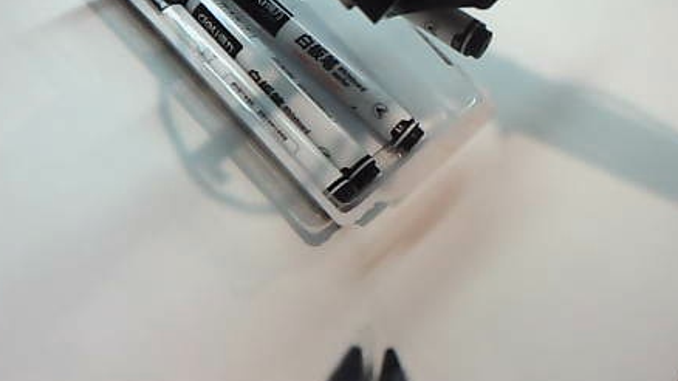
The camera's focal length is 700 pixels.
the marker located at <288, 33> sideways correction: 6.0cm left.
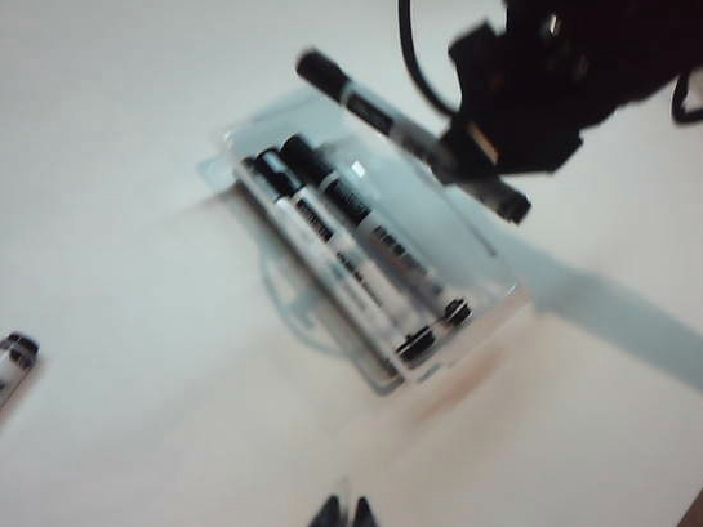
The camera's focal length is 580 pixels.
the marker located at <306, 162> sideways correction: 4.8cm left.
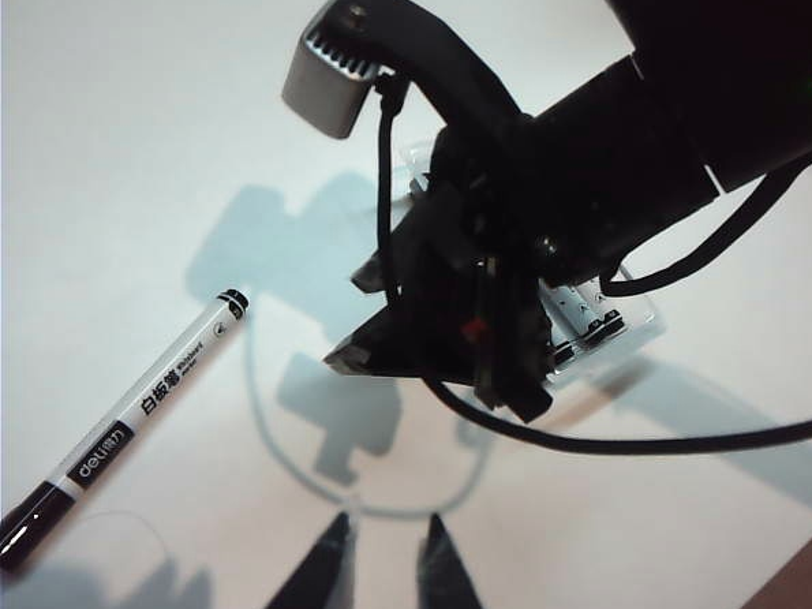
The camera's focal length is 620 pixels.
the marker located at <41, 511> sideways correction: 14.8cm left.
